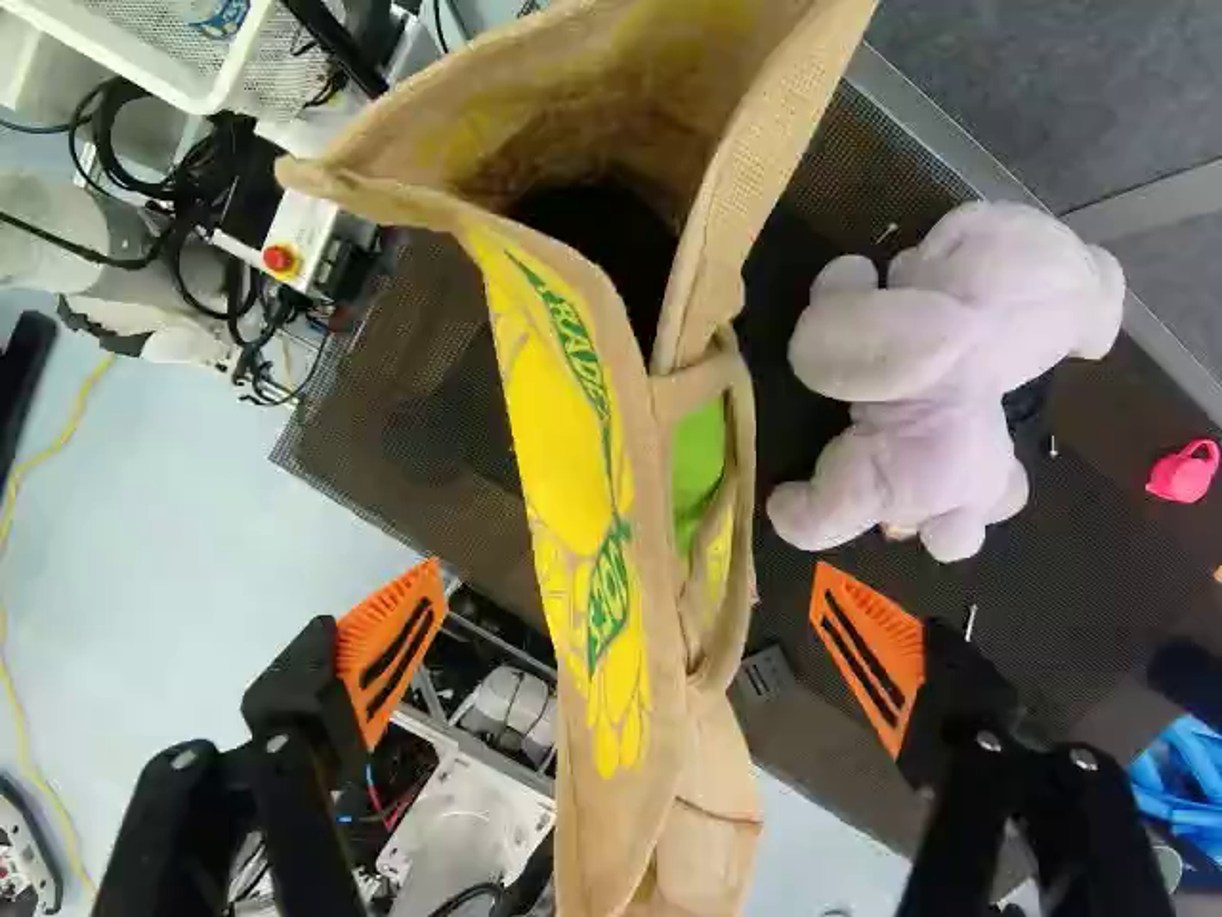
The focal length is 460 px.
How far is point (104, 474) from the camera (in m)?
1.14
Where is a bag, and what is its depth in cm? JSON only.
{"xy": [694, 100], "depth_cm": 25.2}
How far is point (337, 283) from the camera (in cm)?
59.0
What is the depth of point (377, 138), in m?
0.14
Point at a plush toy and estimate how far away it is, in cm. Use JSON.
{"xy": [1003, 295], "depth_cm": 27.1}
